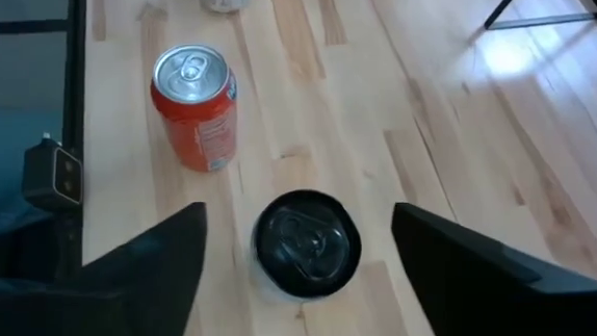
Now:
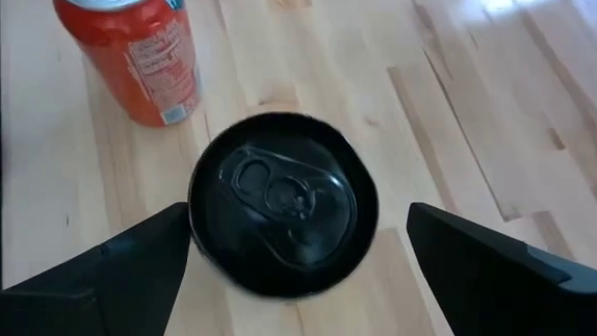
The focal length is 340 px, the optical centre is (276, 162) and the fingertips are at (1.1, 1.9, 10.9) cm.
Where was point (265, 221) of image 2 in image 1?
[296, 252]
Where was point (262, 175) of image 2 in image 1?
[295, 227]
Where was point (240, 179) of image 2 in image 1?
[282, 228]
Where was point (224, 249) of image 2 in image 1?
[271, 266]
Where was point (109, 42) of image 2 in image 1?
[187, 121]
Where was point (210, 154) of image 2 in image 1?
[266, 212]
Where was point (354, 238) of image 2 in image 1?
[347, 266]
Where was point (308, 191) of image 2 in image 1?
[321, 237]
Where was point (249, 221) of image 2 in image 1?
[286, 252]
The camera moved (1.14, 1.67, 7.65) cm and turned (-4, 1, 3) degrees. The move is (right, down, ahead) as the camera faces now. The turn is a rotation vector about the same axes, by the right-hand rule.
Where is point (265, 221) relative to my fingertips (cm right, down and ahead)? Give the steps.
Match in image 1: (296, 252)
Lens distortion: small
Corrected for the turn = (296, 252) rotated by (4, -1, -3) degrees = (294, 226)
Disparity in x = 294 − 265 = 29 px
Pixels from centre = 294 − 276 = 18 px
Depth = (focal length × move right − pixels from centre × move ahead) ÷ disparity = (340 × 1.14 − 18 × 7.65) ÷ 29 = (387.6 − 137.7) ÷ 29 = 249.9 ÷ 29 = 8.6 cm
Right of the camera = (x − centre x) × depth ÷ focal length = (265 − 276) × 8.6 ÷ 340 = -0.3 cm
Down from the camera = (y − centre y) × depth ÷ focal length = (221 − 162) × 8.6 ÷ 340 = 1.5 cm
Offset = (right, down, depth) − fingertips = (-0.3, 1.5, 8.6) − (1.1, 1.9, 10.9) = (-1.4, -0.4, -2.3) cm
If I closed now, would that point be between the fingertips? maybe
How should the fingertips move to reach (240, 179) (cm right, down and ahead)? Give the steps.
Match in image 1: (282, 228)
Lens distortion: small
Corrected for the turn = (282, 228) rotated by (4, -1, -3) degrees = (279, 203)
Disparity in x = 279 − 240 = 39 px
Pixels from centre = 279 − 276 = 3 px
Depth = (focal length × move right − pixels from centre × move ahead) ÷ disparity = (340 × 1.14 − 3 × 7.65) ÷ 39 = (387.6 − 22.95) ÷ 39 = 364.65 ÷ 39 = 9.3 cm
Right of the camera = (x − centre x) × depth ÷ focal length = (240 − 276) × 9.3 ÷ 340 = -1.0 cm
Down from the camera = (y − centre y) × depth ÷ focal length = (179 − 162) × 9.3 ÷ 340 = 0.5 cm
Offset = (right, down, depth) − fingertips = (-1.0, 0.5, 9.3) − (1.1, 1.9, 10.9) = (-2.1, -1.4, -1.6) cm
If I closed now, would that point be between the fingertips? no
